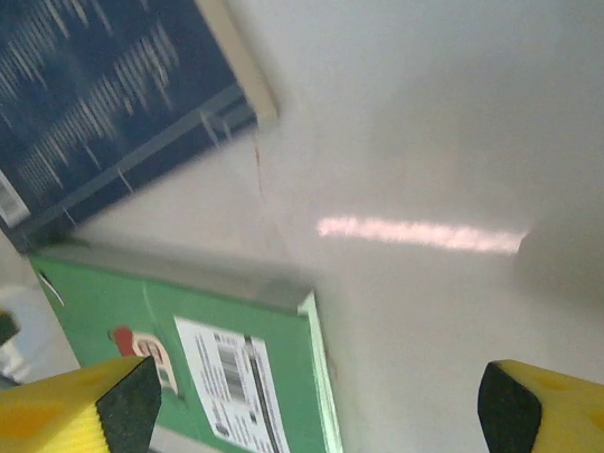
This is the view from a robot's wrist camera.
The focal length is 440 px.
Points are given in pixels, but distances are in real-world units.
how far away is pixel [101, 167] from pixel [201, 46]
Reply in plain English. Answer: Somewhere around 69 mm.
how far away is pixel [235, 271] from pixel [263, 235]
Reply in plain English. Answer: Somewhere around 23 mm.
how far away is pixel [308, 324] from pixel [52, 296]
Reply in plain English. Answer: Somewhere around 143 mm.
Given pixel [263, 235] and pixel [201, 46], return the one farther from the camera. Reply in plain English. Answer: I think pixel [263, 235].
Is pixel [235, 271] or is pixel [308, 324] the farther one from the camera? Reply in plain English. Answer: Pixel [235, 271], it's more distant.
